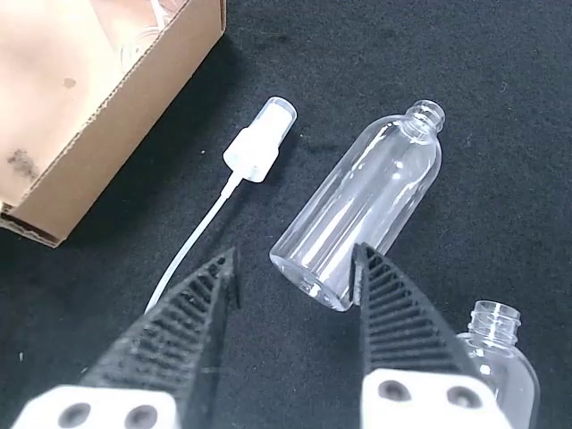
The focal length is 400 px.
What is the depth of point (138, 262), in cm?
19.3
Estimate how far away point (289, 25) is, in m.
0.236
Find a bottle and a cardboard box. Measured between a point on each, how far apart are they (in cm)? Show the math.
Bottle: pixel (370, 194), depth ≈ 18.4 cm
Cardboard box: pixel (50, 185), depth ≈ 16.5 cm
Gap across the image ≈ 13.4 cm
Depth gap = 18.4 - 16.5 = 1.9 cm
Total distance = √(gap across the image² + depth gap²) = √(13.4² + 1.9²) = 13.5 cm
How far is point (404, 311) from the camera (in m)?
0.103
